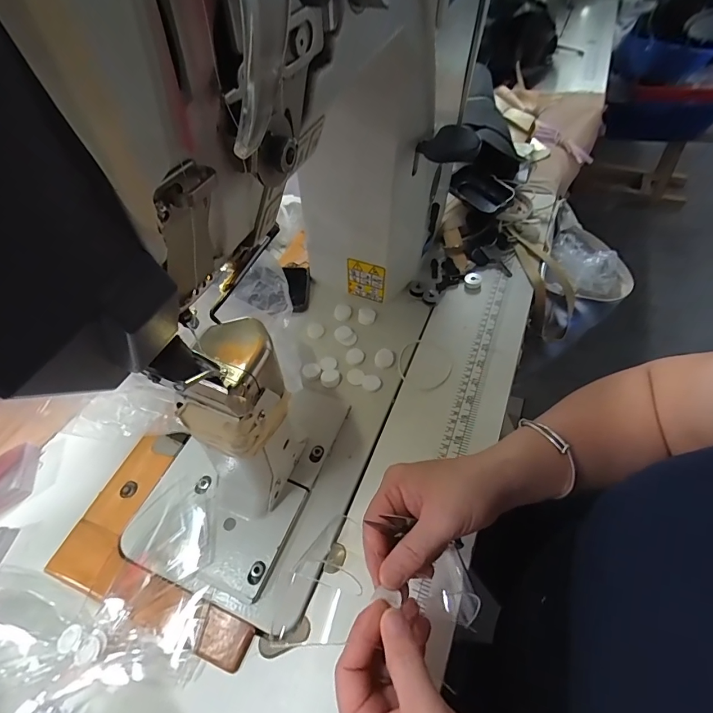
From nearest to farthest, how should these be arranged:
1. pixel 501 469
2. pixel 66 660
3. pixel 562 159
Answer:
pixel 501 469
pixel 66 660
pixel 562 159

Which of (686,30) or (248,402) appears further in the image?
(686,30)

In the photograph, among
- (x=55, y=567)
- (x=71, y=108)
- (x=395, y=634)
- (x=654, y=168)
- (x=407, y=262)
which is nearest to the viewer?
(x=71, y=108)

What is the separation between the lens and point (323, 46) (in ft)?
0.59

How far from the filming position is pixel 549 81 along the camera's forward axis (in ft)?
3.00

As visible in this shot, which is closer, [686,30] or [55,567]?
[55,567]

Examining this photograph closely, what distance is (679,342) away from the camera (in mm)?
1520

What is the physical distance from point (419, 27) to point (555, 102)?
2.191 ft

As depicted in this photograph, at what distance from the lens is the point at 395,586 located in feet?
0.87

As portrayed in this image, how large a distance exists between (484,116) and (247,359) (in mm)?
592

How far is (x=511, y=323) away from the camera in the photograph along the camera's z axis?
1.646 feet

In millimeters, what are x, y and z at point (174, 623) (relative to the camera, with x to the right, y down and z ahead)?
(-146, 214, 328)

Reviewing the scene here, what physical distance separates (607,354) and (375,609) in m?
1.53

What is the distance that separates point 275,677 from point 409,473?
18.7 cm

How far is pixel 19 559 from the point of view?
0.39 meters

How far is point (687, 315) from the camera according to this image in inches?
59.31

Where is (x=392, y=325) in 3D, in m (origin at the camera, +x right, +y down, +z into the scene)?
(0.045, -0.039, 0.509)

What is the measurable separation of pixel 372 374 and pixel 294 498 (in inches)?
6.25

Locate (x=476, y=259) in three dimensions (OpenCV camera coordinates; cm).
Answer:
(16.5, -13.4, 56.5)

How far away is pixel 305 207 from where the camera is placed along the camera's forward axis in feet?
1.53

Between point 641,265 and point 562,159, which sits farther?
point 641,265

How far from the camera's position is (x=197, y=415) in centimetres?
27.2

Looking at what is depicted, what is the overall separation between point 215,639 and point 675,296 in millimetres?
1781
